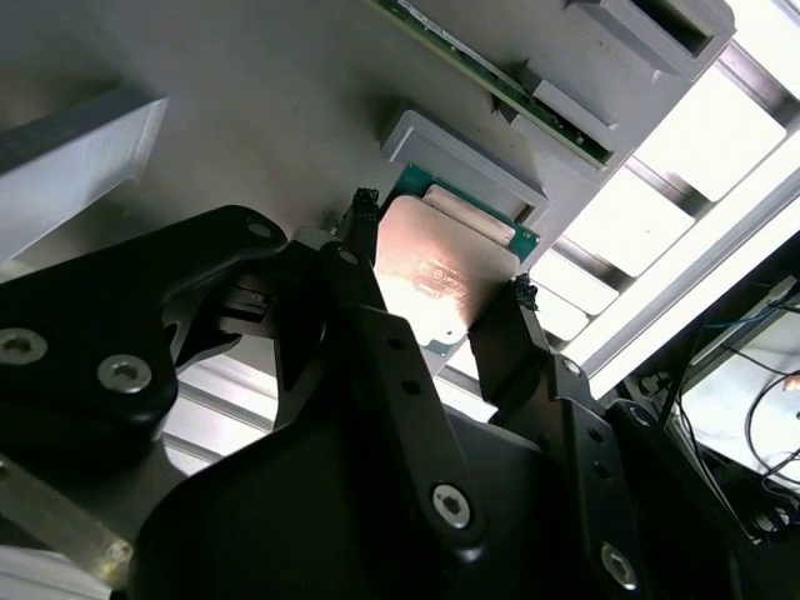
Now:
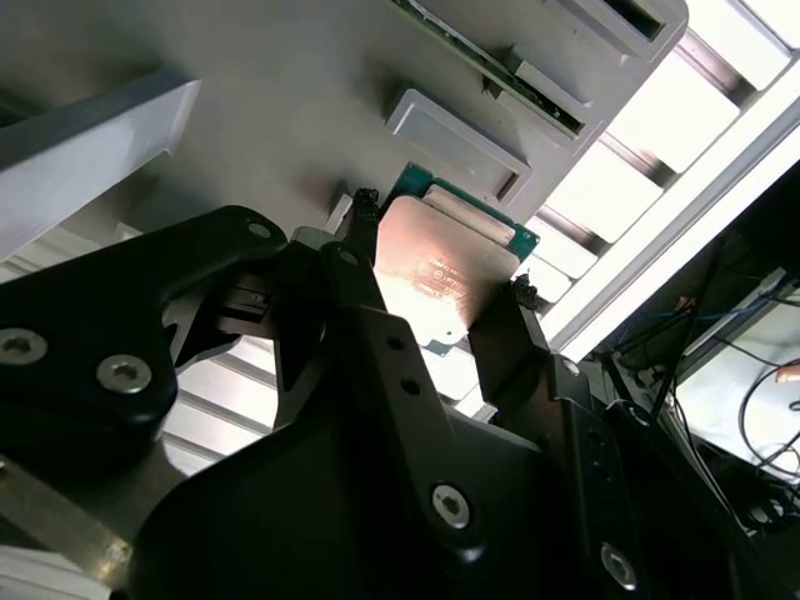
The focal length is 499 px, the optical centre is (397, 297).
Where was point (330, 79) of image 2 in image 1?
[317, 97]
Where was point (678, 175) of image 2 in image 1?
[712, 204]
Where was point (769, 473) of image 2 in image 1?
[775, 482]
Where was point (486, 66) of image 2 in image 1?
[498, 85]
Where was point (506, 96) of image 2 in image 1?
[522, 121]
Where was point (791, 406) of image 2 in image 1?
[798, 415]
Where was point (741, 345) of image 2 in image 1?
[749, 353]
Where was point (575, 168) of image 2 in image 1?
[596, 196]
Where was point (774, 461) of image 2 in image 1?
[781, 470]
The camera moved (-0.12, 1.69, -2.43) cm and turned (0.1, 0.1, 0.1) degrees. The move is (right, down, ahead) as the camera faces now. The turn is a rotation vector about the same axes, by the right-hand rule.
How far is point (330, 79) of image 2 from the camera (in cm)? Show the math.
Match in image 1: (317, 97)
Lens distortion: small
With the camera's turn undone = (317, 97) rotated by (-0.1, -0.1, -0.1) degrees = (316, 98)
Parallax in y = 98 - 79 = 19 px
Pixels from centre = 98 - 297 = -199 px
Depth = (focal length * move down - pixels from centre * move ahead) / parallax = (499 * 1.69 - (-199) * (-2.43)) / 19 = (843.31 - 483.57) / 19 = 359.74 / 19 = 18.9 cm
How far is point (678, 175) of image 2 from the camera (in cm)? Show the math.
Match in image 1: (712, 204)
Lens distortion: small
With the camera's turn undone = (712, 204) rotated by (-0.1, -0.1, -0.1) degrees = (711, 204)
Parallax in x = 711 - 678 = 33 px
Pixels from centre = 711 - 397 = 314 px
Depth = (focal length * move right - pixels from centre * move ahead) / parallax = (499 * (-0.12) - 314 * (-2.43)) / 33 = (-59.88 - (-763.02)) / 33 = 703.14 / 33 = 21.3 cm
